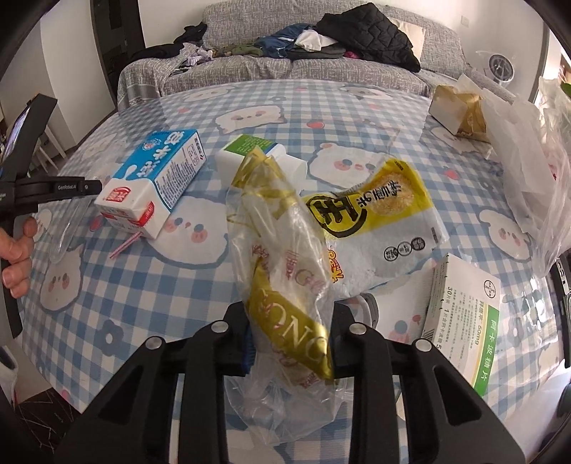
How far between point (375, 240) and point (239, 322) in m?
0.090

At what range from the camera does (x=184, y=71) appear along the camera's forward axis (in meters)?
0.775

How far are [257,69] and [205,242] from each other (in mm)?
913

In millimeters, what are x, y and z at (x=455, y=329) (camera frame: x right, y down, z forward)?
(98, 58, 95)

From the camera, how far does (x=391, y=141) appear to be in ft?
0.806

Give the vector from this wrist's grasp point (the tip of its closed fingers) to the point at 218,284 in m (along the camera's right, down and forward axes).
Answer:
(-0.050, -0.001, 0.012)

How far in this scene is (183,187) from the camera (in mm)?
189

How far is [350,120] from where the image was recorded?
0.906 feet

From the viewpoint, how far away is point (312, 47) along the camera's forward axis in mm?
801

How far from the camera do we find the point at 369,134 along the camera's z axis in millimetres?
254

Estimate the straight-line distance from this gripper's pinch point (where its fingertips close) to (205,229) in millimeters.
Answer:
89

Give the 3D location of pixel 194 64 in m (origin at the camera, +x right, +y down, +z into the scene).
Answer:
(-0.519, -0.905, 0.843)

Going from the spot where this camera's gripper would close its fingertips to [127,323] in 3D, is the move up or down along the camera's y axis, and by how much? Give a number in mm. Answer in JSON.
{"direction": "down", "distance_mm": 31}

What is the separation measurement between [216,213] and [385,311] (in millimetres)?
150

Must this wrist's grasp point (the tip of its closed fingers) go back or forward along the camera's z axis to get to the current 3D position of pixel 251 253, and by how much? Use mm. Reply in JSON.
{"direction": "back", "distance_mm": 40}

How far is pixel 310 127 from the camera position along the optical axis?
0.259 meters

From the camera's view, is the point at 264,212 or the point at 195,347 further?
the point at 264,212

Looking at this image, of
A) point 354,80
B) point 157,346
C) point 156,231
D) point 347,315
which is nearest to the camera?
point 157,346

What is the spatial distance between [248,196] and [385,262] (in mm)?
90

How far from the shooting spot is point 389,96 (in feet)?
1.175

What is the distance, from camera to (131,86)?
0.699 m

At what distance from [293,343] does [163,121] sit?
0.406m

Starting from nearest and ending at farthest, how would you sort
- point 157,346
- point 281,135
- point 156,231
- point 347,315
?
point 157,346
point 347,315
point 156,231
point 281,135

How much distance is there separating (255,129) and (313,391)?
0.911 feet

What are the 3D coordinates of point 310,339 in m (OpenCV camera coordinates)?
(0.007, 0.037, 0.070)

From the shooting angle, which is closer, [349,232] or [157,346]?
[157,346]

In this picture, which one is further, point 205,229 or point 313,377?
point 205,229
